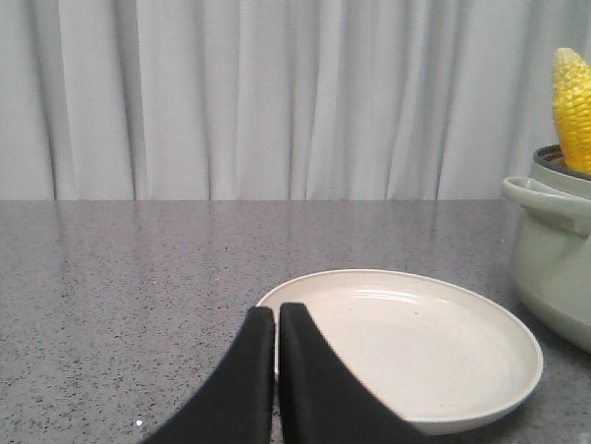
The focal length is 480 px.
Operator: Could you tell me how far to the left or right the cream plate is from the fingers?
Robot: Right 0.124 m.
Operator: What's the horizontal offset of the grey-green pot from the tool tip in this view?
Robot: Right 0.206 m.
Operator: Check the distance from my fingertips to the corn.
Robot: 0.336 m.
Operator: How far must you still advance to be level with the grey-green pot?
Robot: 0.212 m.
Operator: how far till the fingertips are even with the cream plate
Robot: 0.184 m.
